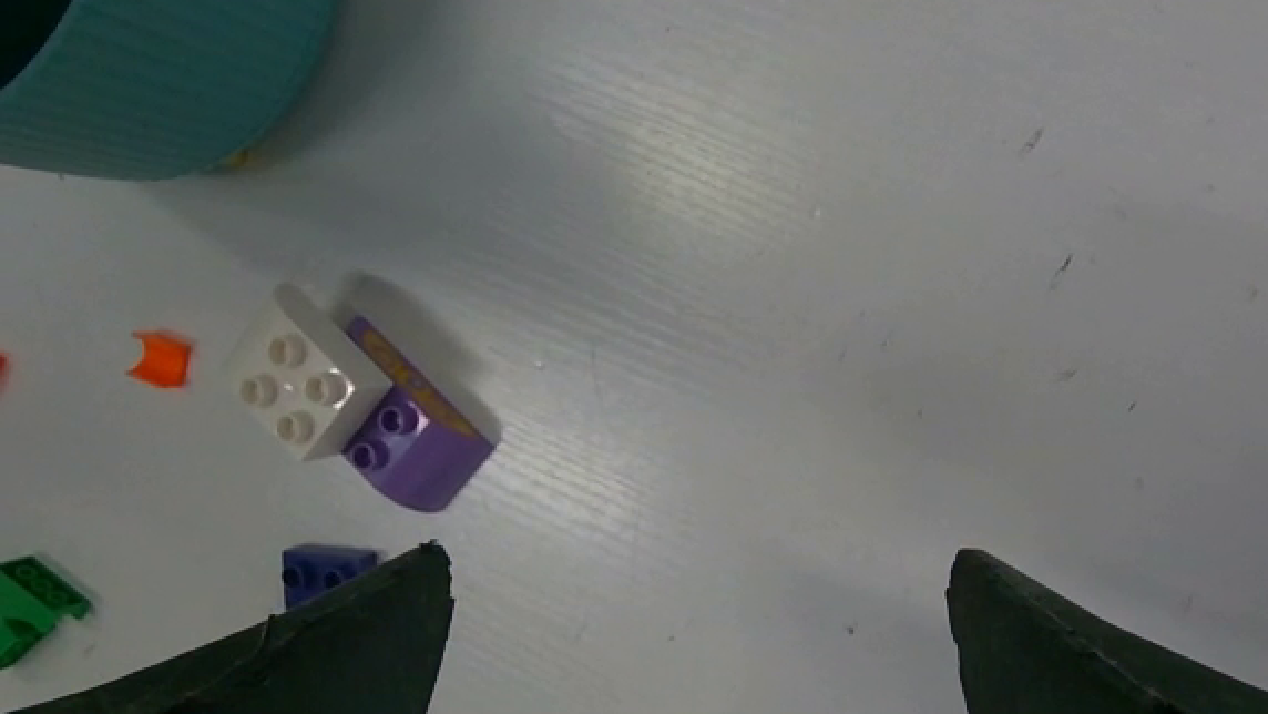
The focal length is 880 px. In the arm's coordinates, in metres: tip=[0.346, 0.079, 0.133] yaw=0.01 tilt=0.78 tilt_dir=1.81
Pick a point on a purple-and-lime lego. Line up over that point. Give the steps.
Purple-and-lime lego: pixel (415, 446)
Spot straight below the gripper: (801, 471)
Error right in the image: about -0.121 m
Error up in the image: about 0.007 m
Image right, in the arm's axes = (cos(yaw), sin(yaw)) = (cos(0.01), sin(0.01)) = (1.000, 0.010)
Image up, in the arm's axes = (-sin(yaw), cos(yaw)) = (-0.010, 1.000)
Move = error right * image right + error up * image up = -0.121 * (1.000, 0.010) + 0.007 * (-0.010, 1.000) = (-0.121, 0.006) m
New position = tip + move = (0.346, 0.079) + (-0.121, 0.006) = (0.225, 0.085) m
Distance to move = sqrt((-0.121)^2 + 0.006^2) = 0.121 m
Lined up before the move (within 0.02 m)? 0.121 >= 0.02, so no
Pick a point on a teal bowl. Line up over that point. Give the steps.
Teal bowl: pixel (156, 47)
Spot straight below the gripper: (801, 471)
Error right in the image: about -0.151 m
Error up in the image: about 0.112 m
Image right, in the arm's axes = (cos(yaw), sin(yaw)) = (cos(0.01), sin(0.01)) = (1.000, 0.010)
Image up, in the arm's axes = (-sin(yaw), cos(yaw)) = (-0.010, 1.000)
Move = error right * image right + error up * image up = -0.151 * (1.000, 0.010) + 0.112 * (-0.010, 1.000) = (-0.152, 0.110) m
New position = tip + move = (0.346, 0.079) + (-0.152, 0.110) = (0.194, 0.189) m
Distance to move = sqrt((-0.152)^2 + 0.110^2) = 0.188 m
Lined up before the move (within 0.02 m)? 0.188 >= 0.02, so no
